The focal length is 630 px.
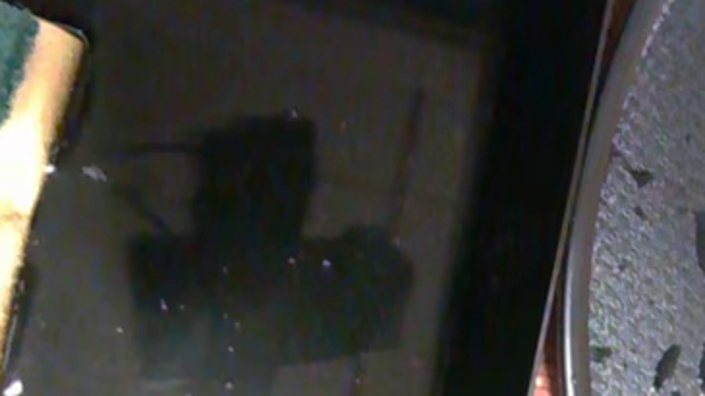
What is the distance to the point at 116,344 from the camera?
164 millimetres

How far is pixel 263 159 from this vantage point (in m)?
0.166

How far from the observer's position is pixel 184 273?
16.6cm

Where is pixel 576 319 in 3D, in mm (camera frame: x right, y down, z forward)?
(63, 34, 168)

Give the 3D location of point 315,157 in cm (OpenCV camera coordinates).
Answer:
(-0.9, -1.0, 16.8)

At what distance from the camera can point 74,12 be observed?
0.158m

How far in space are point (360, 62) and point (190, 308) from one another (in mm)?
78

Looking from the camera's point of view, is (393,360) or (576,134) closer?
(576,134)

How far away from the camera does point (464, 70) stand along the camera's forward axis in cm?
17.2

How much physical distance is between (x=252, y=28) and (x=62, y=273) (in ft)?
0.254

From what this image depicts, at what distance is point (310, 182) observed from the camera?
168mm

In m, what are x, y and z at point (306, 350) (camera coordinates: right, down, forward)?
(-0.012, 0.042, 0.171)

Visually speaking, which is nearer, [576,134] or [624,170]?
[576,134]

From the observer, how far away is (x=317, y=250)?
170 mm

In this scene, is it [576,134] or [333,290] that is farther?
[333,290]

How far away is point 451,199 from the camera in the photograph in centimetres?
17.4

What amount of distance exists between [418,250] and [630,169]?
0.067m

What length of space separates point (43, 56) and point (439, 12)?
0.095m

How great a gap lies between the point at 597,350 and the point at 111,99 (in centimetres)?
15.1

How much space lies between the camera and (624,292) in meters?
0.181

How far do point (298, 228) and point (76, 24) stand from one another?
0.072m
